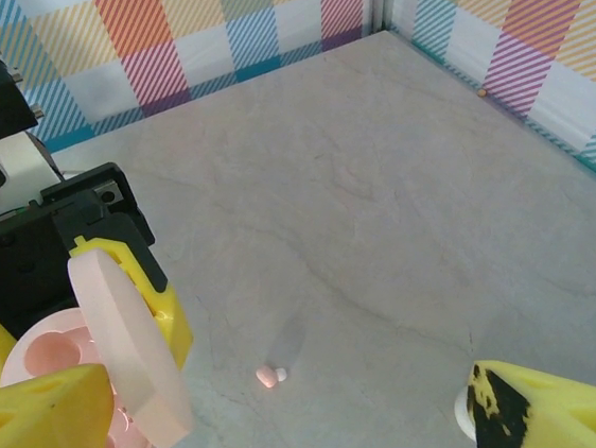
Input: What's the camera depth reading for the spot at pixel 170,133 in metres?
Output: Approximately 0.618 metres.
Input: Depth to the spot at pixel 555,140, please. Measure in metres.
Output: Approximately 0.565 metres.
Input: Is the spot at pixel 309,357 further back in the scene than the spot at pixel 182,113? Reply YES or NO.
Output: NO.
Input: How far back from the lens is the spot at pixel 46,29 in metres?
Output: Approximately 0.546 metres.
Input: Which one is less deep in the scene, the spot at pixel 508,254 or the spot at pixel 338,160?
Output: The spot at pixel 508,254.
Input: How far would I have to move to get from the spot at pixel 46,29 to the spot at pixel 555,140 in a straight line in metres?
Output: Approximately 0.698 metres.
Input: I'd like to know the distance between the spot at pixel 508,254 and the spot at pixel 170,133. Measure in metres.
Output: Approximately 0.479 metres.
